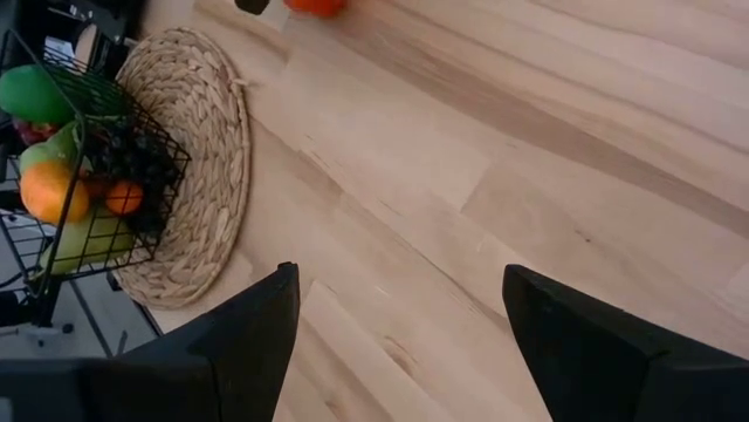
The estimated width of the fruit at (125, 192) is 4.2 centimetres.
